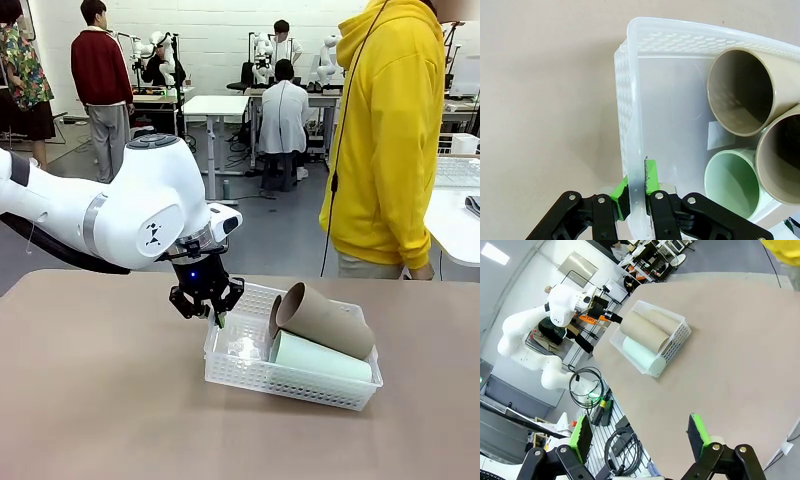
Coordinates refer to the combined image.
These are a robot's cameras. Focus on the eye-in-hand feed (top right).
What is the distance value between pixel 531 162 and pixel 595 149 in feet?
0.278

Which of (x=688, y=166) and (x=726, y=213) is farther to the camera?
(x=688, y=166)

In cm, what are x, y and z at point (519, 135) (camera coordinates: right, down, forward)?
(-14.3, 1.8, 21.6)

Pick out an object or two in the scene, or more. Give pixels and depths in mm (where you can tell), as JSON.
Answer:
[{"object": "basket", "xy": [624, 91]}, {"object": "mint cup", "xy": [732, 184], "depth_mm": 230}]

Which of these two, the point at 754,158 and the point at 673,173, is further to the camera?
the point at 673,173

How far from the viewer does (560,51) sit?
20.8cm

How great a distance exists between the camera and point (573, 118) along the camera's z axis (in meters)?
0.227

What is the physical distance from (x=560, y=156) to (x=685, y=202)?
17.5 centimetres

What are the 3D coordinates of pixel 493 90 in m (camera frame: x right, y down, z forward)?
(-0.173, -0.034, 0.198)

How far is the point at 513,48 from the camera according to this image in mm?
194

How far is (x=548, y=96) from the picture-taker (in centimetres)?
21.5

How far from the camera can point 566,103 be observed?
22.2cm

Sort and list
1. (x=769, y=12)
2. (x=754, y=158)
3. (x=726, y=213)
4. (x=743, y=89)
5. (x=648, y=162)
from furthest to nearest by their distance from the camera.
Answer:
(x=769, y=12), (x=743, y=89), (x=754, y=158), (x=648, y=162), (x=726, y=213)

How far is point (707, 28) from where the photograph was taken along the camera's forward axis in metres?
0.142

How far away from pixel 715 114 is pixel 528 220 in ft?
0.939

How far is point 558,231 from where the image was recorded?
0.280 ft

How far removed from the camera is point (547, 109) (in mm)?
218

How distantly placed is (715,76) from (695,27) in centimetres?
8.5
